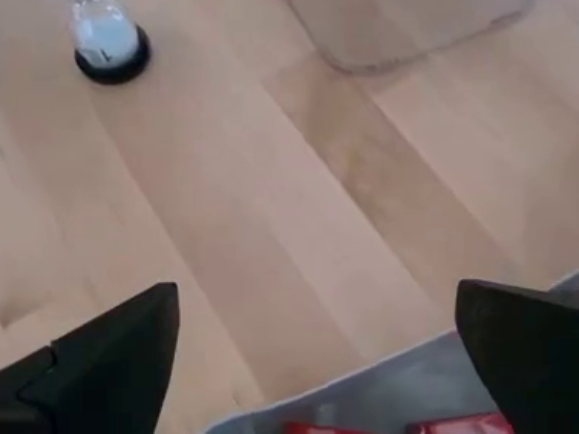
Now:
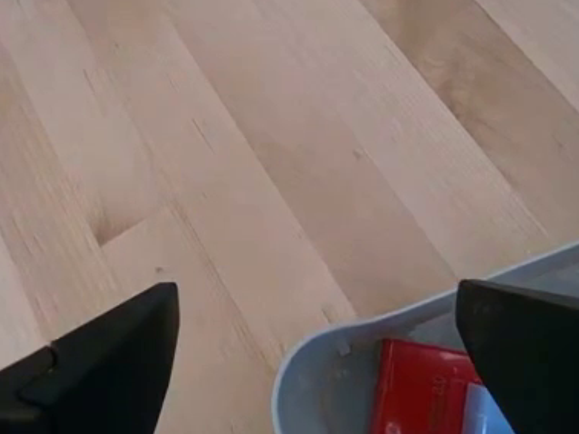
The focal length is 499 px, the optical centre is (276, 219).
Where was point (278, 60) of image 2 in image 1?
[195, 147]
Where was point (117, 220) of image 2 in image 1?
[23, 301]
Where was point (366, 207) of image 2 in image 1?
[276, 289]
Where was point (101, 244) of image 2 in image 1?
[5, 326]
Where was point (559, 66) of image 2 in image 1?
[445, 164]
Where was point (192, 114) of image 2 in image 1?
[109, 195]
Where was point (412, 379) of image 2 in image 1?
out of view
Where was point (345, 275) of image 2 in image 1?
[255, 356]
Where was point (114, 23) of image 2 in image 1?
[34, 103]
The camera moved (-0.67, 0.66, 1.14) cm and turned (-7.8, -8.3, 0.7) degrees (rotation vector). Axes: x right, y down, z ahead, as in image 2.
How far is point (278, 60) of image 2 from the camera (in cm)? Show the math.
Match in image 1: (195, 147)
Lens distortion: small
Without the rotation = (195, 147) rotated by (7.8, 8.3, -0.7) degrees = (266, 78)
Parallax in y = 78 - 60 = 18 px
Pixels from centre = 78 - 219 = -141 px
Depth = (focal length × move down - pixels from centre × move ahead) / parallax = (499 × 0.66 - (-141) × 1.14) / 18 = (329.34 - (-160.74)) / 18 = 490.08 / 18 = 27.2 cm
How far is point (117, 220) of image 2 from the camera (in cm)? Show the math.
Match in image 1: (23, 301)
Lens distortion: small
Without the rotation = (23, 301) rotated by (7.8, 8.3, -0.7) degrees = (111, 232)
Parallax in y = 232 - 220 = 12 px
Pixels from centre = 232 - 219 = 13 px
Depth = (focal length × move down - pixels from centre × move ahead) / parallax = (499 × 0.66 - 13 × 1.14) / 12 = (329.34 - 14.82) / 12 = 314.52 / 12 = 26.2 cm
